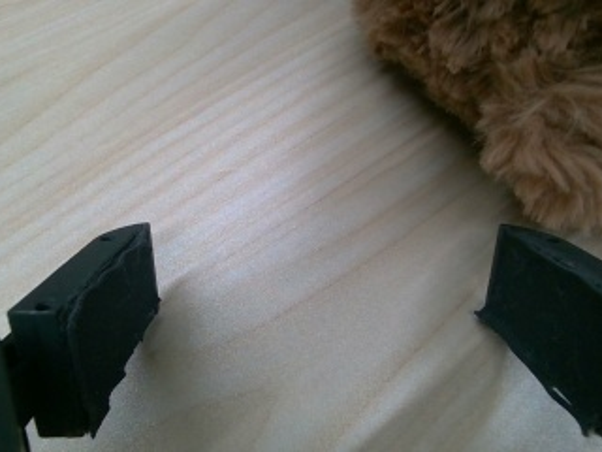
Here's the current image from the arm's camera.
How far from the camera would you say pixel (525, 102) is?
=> 3.5 inches
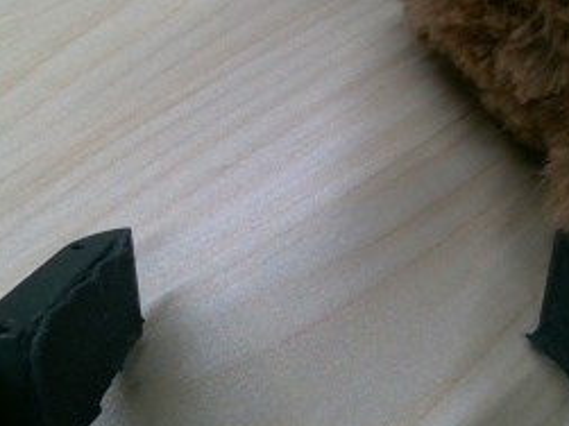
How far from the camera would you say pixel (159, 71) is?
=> 5.5 inches
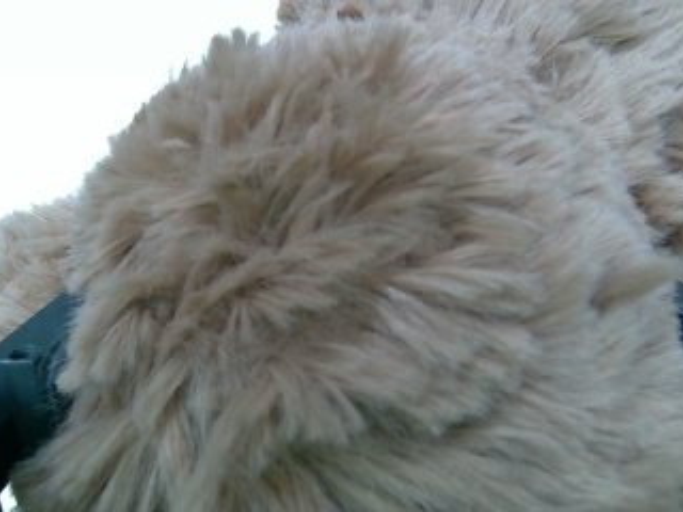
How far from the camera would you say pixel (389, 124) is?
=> 2.5 inches
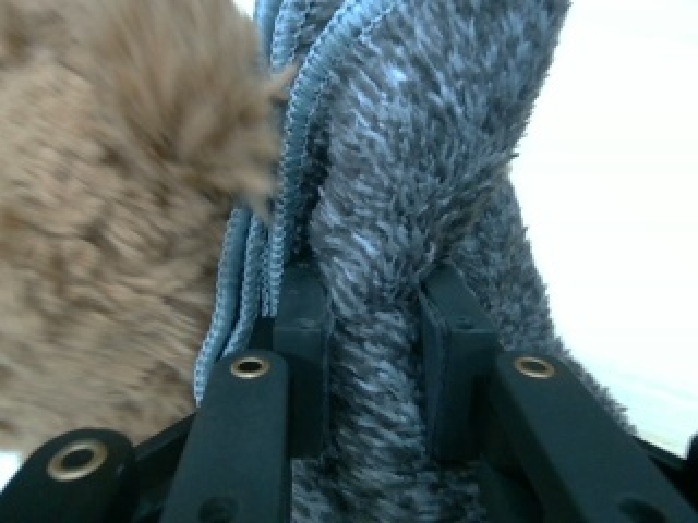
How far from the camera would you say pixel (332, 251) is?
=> 3.4 inches
